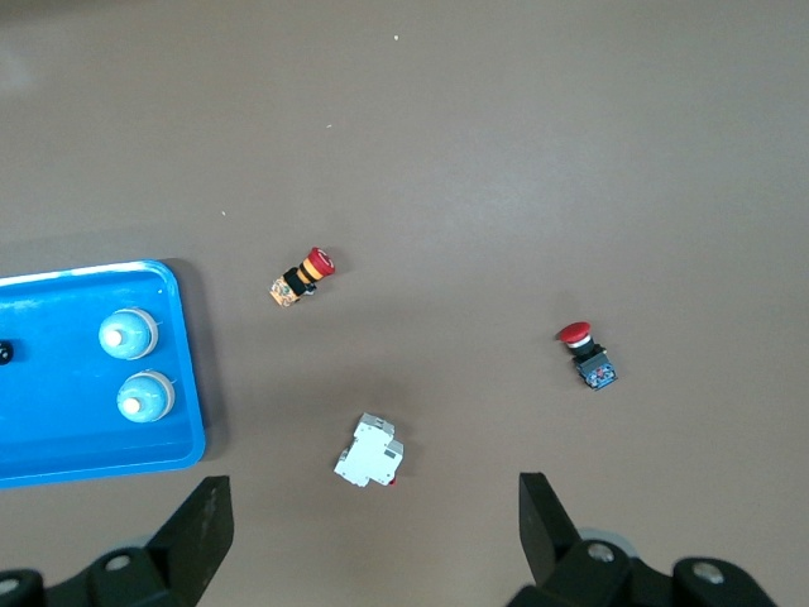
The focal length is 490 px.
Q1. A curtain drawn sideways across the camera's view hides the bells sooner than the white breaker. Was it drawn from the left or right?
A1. left

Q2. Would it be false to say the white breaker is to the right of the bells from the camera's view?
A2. no

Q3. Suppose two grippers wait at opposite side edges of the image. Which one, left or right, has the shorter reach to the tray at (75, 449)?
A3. left

